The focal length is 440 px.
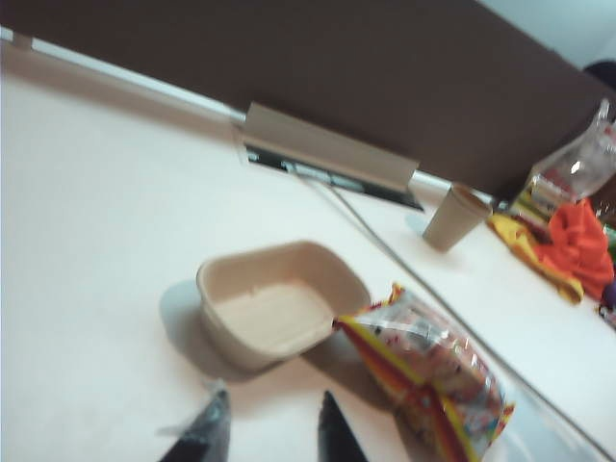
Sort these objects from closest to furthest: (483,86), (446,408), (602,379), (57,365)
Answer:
(57,365) → (446,408) → (602,379) → (483,86)

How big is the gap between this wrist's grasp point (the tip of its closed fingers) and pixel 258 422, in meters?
0.274

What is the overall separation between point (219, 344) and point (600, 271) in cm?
85.0

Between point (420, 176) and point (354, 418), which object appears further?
point (420, 176)

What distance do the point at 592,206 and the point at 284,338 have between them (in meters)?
0.921

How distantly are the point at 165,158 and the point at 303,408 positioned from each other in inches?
14.22

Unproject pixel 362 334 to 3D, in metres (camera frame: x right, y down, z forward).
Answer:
(0.040, 0.090, 0.382)

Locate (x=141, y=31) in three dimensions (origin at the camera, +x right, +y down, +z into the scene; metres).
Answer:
(-0.246, -0.282, 0.615)

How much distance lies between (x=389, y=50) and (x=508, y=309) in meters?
0.460

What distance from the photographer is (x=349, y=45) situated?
0.698 metres

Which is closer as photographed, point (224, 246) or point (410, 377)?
point (410, 377)

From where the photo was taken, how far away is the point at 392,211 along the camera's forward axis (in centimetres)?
77.5

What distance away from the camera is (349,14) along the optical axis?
2.181 feet

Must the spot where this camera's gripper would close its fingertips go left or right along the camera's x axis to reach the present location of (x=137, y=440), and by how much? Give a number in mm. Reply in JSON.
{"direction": "left", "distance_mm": 110}

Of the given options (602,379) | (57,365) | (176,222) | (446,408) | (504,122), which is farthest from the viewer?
(504,122)

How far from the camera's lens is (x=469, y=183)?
3.300 feet

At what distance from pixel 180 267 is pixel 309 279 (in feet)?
0.463

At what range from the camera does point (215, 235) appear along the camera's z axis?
19.40 inches

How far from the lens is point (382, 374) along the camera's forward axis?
0.391 metres

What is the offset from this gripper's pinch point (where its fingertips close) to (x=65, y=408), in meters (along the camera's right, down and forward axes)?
(-0.154, 0.077, 0.191)

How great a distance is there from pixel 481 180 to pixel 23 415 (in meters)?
0.959

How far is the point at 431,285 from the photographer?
2.086 feet

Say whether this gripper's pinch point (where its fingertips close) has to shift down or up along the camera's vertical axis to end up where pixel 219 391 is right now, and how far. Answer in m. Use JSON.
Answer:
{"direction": "down", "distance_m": 0.087}

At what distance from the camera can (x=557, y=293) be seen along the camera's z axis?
84.8 cm

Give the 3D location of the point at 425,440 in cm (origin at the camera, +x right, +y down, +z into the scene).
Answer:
(10.0, 19.0, 40.1)

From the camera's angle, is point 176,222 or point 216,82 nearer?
point 176,222

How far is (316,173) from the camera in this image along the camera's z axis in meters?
0.747
